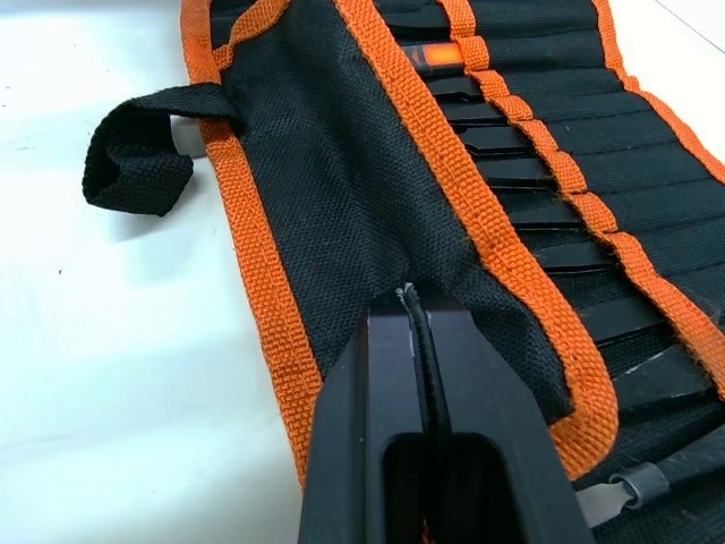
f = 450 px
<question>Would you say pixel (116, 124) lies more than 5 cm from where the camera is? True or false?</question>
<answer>True.</answer>
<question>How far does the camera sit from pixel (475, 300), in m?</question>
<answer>Roughly 0.098 m.</answer>
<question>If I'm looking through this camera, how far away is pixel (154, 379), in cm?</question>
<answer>Its depth is about 9.5 cm.</answer>
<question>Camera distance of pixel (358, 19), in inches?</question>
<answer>The camera is 4.9 in from pixel (358, 19).</answer>
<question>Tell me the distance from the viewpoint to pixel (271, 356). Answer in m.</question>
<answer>Roughly 0.096 m.</answer>
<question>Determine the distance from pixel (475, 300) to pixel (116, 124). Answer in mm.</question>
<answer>Straight line: 96 mm.</answer>
